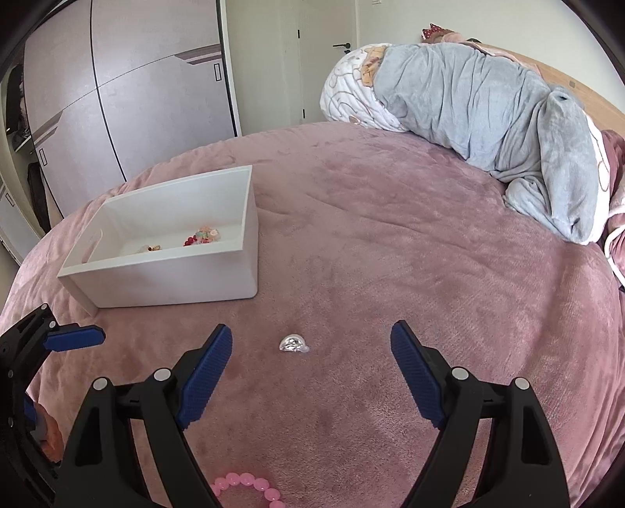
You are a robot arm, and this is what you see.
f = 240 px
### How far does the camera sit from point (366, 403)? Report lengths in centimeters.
17.2cm

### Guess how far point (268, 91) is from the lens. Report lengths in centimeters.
197.4cm

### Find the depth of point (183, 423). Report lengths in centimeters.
5.2cm

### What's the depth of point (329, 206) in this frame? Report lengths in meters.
0.420m

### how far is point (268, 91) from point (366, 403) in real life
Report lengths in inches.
102.8in

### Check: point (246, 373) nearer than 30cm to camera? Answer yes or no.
yes

